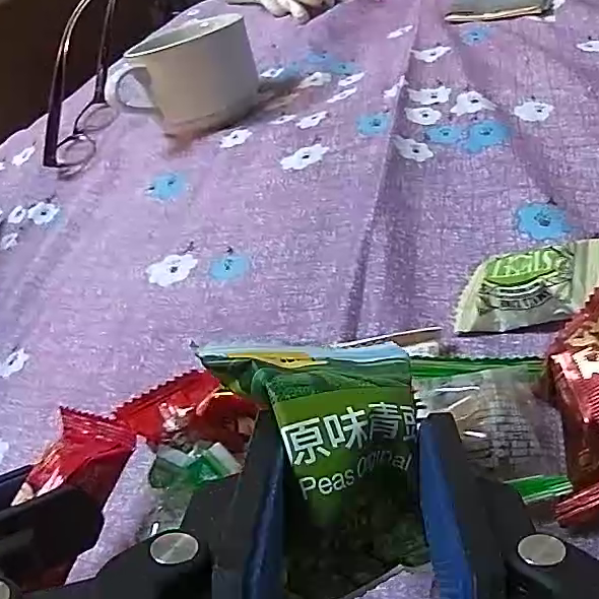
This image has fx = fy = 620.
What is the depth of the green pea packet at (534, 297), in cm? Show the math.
Physical size ≈ 2.5 cm
Endpoints: (524, 251), (541, 324)
Size in pixels = sqrt((541 - 524)^2 + (324 - 251)^2) = 75 px
Depth = focal length * physical size / size in pixels = 620 * 2.5 / 75 = 20.7 cm
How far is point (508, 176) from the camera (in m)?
0.27
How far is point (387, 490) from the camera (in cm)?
11.5
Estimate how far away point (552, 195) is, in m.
0.25
